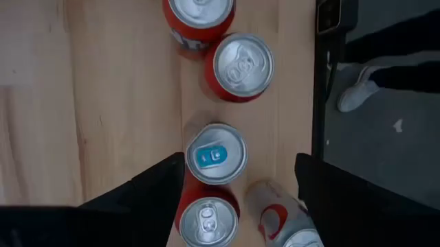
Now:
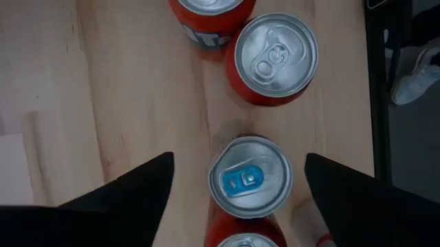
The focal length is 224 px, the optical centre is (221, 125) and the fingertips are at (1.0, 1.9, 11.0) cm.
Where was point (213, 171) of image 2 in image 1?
[190, 147]
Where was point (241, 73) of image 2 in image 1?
[217, 75]
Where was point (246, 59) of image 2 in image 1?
[221, 65]
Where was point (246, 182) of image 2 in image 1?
[214, 157]
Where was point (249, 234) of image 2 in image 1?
[212, 198]
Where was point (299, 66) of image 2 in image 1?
[260, 75]
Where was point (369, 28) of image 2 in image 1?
[317, 48]
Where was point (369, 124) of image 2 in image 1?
[310, 124]
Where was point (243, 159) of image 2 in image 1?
[213, 140]
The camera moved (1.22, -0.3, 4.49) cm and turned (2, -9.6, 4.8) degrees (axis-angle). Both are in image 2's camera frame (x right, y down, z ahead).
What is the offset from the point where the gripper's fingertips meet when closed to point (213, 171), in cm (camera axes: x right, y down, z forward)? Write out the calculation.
In image 1: (190, 147)
Lens distortion: small
Corrected for the turn = (190, 147) rotated by (-2, 9.6, -4.8) degrees = (230, 156)
Shift in x = 230 - 213 = 17 px
Pixels from centre = 230 - 221 = 9 px
Depth = (focal length * move right - pixels from centre * move ahead) / shift = (224 * 1.22 - 9 * 4.49) / 17 = (273.28 - 40.41) / 17 = 232.87 / 17 = 13.7 cm
Right of the camera = (x - centre x) * depth / focal length = (213 - 221) * 13.7 / 224 = -0.5 cm
Down from the camera = (y - centre y) * depth / focal length = (171 - 125) * 13.7 / 224 = 2.8 cm
Offset = (right, down, depth) - fingertips = (-0.5, 2.8, 13.7) - (1.0, 1.9, 11.0) = (-1.5, 0.9, 2.7) cm
If I closed now, would that point be between the fingertips? no
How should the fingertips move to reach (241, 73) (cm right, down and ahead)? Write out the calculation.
In image 1: (217, 75)
Lens distortion: small
Corrected for the turn = (217, 75) rotated by (-2, 9.6, -4.8) degrees = (251, 82)
Shift in x = 251 - 241 = 10 px
Pixels from centre = 251 - 221 = 30 px
Depth = (focal length * move right - pixels from centre * move ahead) / shift = (224 * 1.22 - 30 * 4.49) / 10 = (273.28 - 134.7) / 10 = 138.58 / 10 = 13.9 cm
Right of the camera = (x - centre x) * depth / focal length = (241 - 221) * 13.9 / 224 = 1.2 cm
Down from the camera = (y - centre y) * depth / focal length = (73 - 125) * 13.9 / 224 = -3.2 cm
Offset = (right, down, depth) - fingertips = (1.2, -3.2, 13.9) - (1.0, 1.9, 11.0) = (0.2, -5.1, 2.9) cm
If I closed now, would that point be between the fingertips? no
